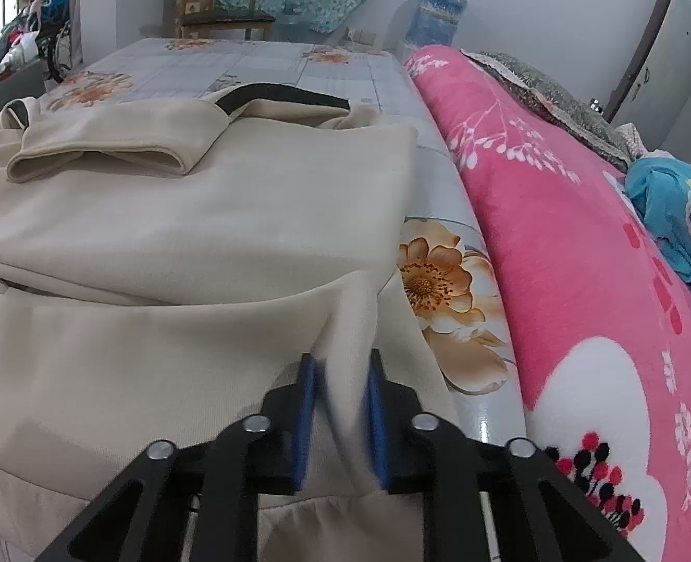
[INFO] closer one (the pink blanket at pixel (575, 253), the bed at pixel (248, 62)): pink blanket
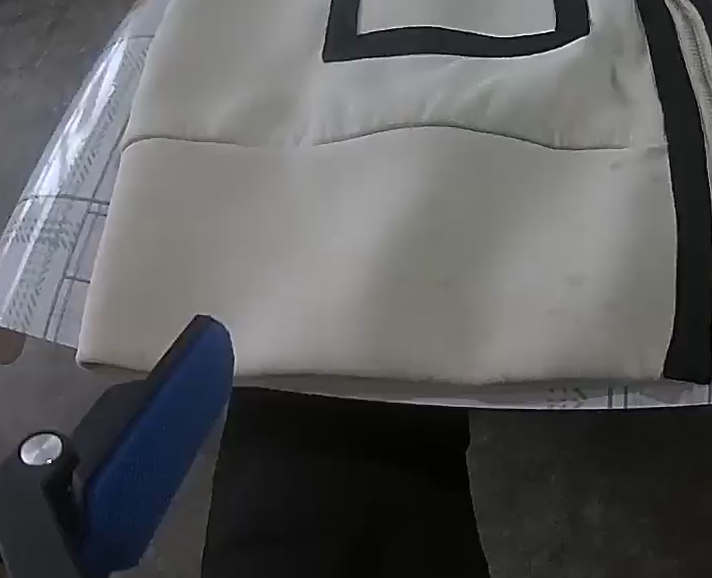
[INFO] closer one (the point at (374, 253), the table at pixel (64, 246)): point at (374, 253)
